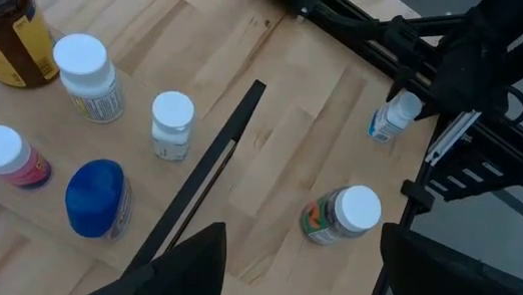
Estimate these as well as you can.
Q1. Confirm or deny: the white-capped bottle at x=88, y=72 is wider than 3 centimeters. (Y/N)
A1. Y

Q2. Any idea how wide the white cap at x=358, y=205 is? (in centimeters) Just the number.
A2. 5.3

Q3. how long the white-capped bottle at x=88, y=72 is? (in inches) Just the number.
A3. 3.9

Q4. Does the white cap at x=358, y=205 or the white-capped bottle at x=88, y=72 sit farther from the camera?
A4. white cap

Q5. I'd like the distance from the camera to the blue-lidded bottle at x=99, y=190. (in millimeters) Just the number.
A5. 269

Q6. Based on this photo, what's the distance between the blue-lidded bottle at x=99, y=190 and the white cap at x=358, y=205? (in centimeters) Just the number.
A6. 25.6

